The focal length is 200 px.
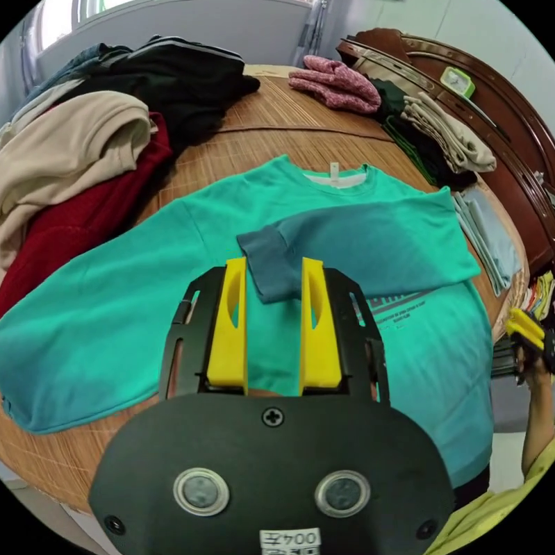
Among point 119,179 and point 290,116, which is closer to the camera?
point 119,179

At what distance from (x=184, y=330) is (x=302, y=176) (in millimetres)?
369

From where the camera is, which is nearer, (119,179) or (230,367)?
(230,367)

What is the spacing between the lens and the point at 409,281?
0.30m

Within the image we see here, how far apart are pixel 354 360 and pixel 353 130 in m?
0.71

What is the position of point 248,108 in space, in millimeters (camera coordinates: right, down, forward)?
(-86, -513, 457)

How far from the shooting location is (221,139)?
379 millimetres

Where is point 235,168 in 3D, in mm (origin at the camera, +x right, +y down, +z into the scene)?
(-83, -218, 350)

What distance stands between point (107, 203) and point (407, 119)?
874 millimetres

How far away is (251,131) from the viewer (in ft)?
1.33

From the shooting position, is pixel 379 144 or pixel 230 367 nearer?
pixel 230 367

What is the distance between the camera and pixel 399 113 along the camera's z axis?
493mm

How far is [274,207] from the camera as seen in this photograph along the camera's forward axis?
0.32 metres

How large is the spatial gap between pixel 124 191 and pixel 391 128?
88.2 centimetres

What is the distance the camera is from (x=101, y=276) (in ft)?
0.67

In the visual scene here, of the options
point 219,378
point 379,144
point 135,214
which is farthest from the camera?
point 379,144

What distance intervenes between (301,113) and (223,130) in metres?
0.29

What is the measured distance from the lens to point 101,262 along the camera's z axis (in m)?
0.21

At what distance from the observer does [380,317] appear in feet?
0.91

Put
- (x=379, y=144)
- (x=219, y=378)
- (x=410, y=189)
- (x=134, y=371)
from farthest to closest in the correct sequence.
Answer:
(x=379, y=144) > (x=410, y=189) > (x=134, y=371) > (x=219, y=378)

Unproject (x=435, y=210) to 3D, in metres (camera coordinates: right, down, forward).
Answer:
(0.398, -0.158, 0.380)

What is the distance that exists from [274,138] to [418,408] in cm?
62.5

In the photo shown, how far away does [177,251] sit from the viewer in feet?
0.83
